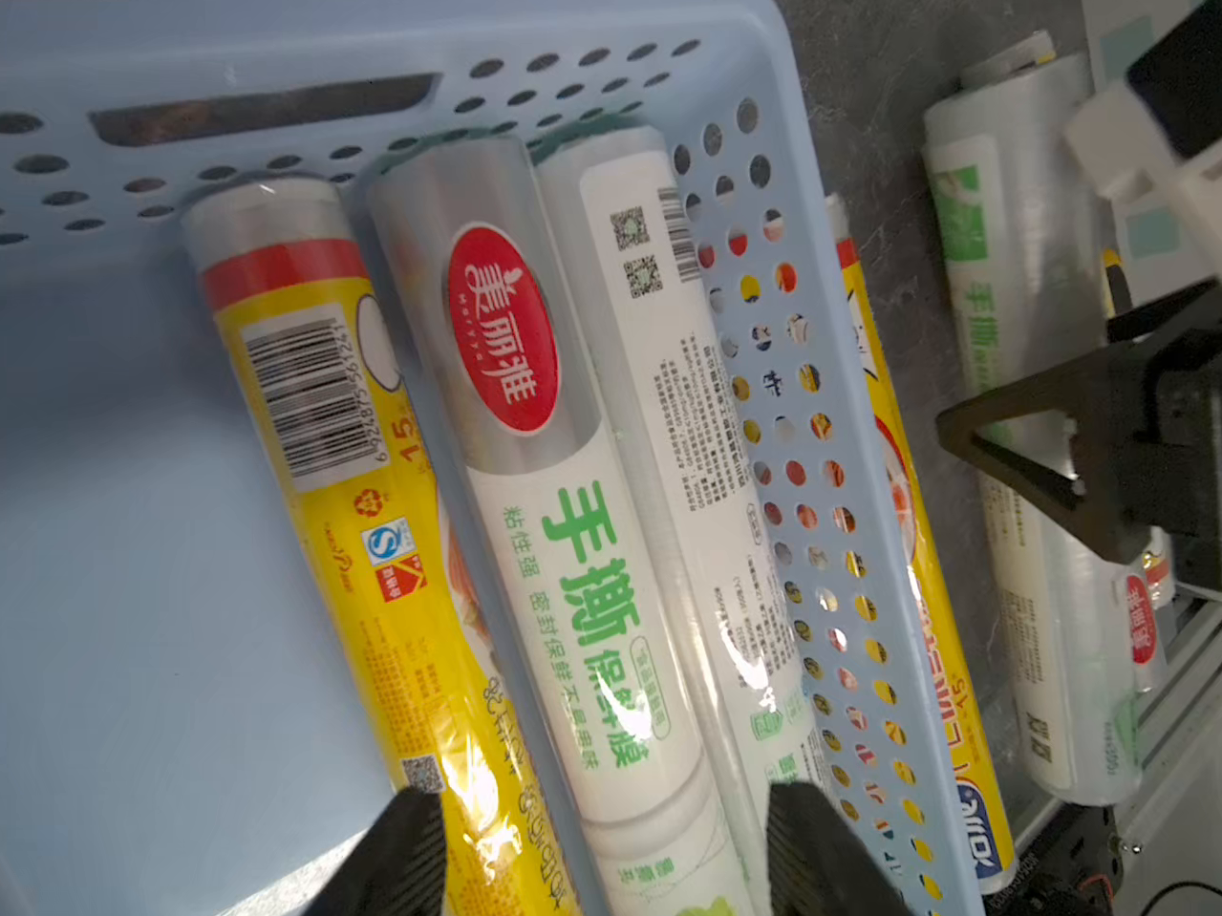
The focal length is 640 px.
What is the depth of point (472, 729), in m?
0.176
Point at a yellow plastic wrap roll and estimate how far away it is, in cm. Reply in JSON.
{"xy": [272, 244], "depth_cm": 15.4}
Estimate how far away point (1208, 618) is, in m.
0.489
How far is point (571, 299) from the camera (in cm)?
18.7
